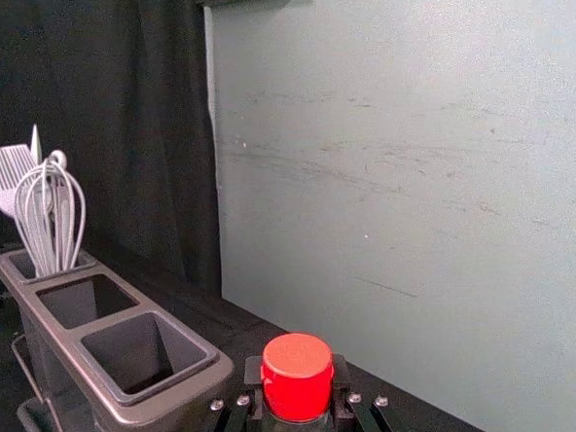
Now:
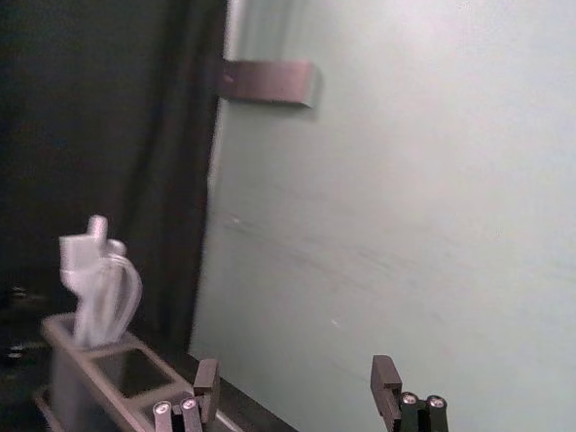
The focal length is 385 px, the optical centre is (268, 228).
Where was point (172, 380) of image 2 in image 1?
[135, 303]
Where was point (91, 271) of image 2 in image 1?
[22, 186]
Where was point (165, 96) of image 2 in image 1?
[139, 14]
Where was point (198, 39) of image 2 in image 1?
out of view
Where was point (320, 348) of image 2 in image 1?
[355, 268]
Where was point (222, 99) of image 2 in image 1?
[204, 7]
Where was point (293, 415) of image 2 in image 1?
[336, 342]
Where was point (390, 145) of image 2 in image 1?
[406, 8]
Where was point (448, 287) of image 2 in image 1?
[496, 171]
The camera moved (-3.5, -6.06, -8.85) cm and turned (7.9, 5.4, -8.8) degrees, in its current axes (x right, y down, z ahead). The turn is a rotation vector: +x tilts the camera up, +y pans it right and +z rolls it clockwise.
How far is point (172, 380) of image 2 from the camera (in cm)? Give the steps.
Match in image 1: (135, 303)
Lens distortion: small
Without the rotation = (135, 303) rotated by (-7.9, -5.4, 8.8) degrees = (72, 338)
Disparity in x = 72 - 172 = -100 px
Pixels from centre = 72 - 268 = -196 px
Depth = (focal length * move right - pixels from centre * move ahead) / disparity = (385 * (-3.5) - (-196) * (-8.85)) / (-100) = (-1347.5 - 1734.6) / (-100) = -3082.1 / (-100) = 30.8 cm
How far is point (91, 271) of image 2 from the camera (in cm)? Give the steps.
Match in image 1: (22, 186)
Lens distortion: small
Without the rotation = (22, 186) rotated by (-7.9, -5.4, 8.8) degrees = (-23, 196)
Disparity in x = -23 - 91 = -114 px
Pixels from centre = -23 - 268 = -291 px
Depth = (focal length * move right - pixels from centre * move ahead) / disparity = (385 * (-3.5) - (-291) * (-8.85)) / (-114) = (-1347.5 - 2575.35) / (-114) = -3922.85 / (-114) = 34.4 cm
